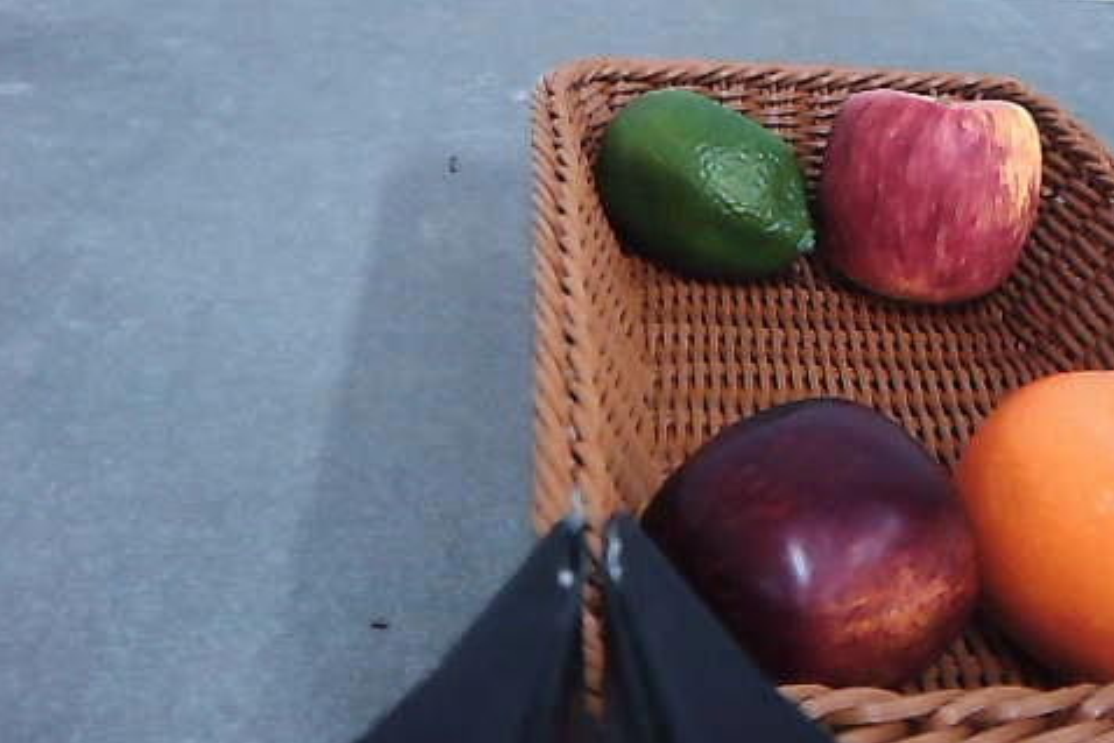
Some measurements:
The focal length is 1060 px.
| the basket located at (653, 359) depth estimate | 33.6 cm |
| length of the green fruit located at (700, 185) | 8.0 cm |
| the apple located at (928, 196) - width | 6.7 cm |
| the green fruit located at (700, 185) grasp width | 5.6 cm |
